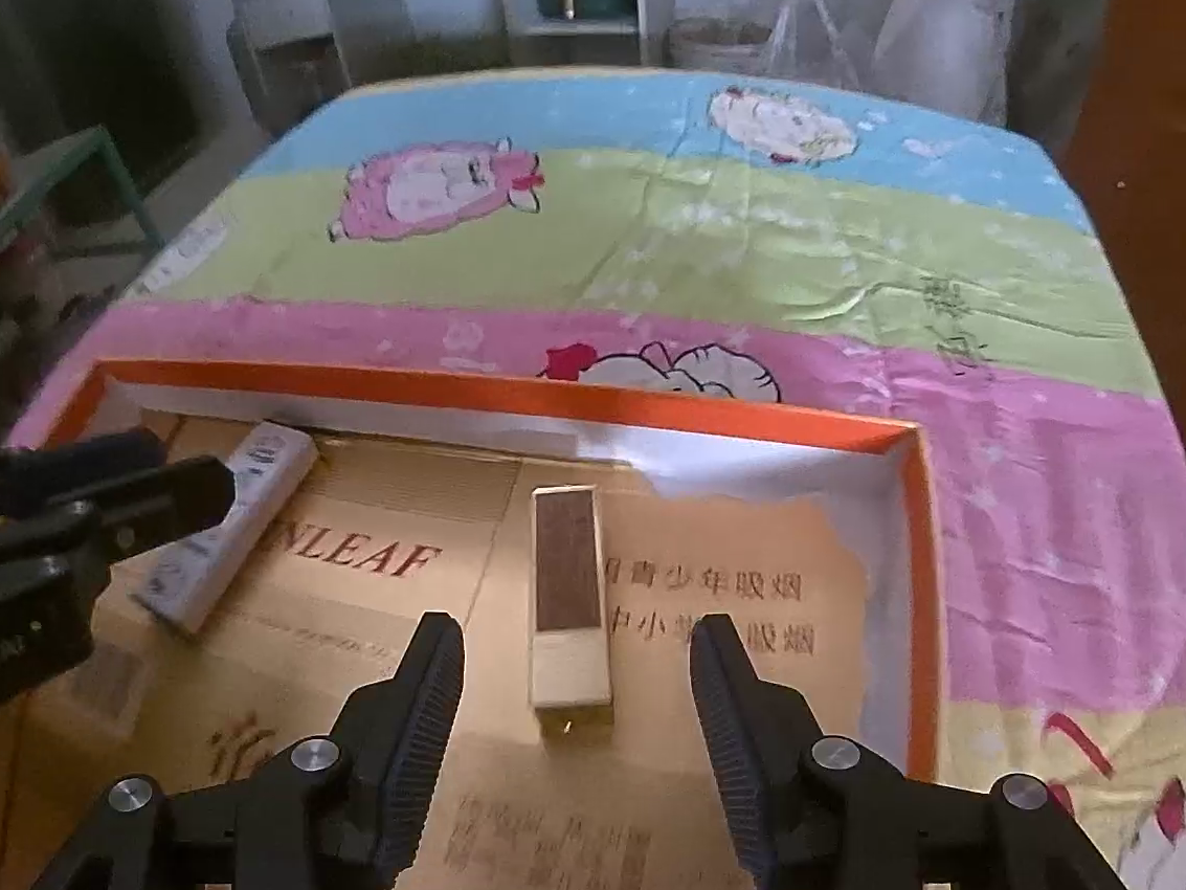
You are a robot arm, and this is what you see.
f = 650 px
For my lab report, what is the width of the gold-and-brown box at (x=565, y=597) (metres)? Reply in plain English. Measured across, the gold-and-brown box at (x=565, y=597) comes to 0.017 m.
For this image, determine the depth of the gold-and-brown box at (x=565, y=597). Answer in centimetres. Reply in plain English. Looking through the camera, the gold-and-brown box at (x=565, y=597) is about 14.8 cm away.
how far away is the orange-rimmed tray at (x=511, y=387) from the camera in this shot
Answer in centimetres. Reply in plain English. The orange-rimmed tray at (x=511, y=387) sits 17.5 cm from the camera.
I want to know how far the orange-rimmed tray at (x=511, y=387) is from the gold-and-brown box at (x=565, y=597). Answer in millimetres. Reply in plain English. The segment joining the orange-rimmed tray at (x=511, y=387) and the gold-and-brown box at (x=565, y=597) has a length of 60 mm.
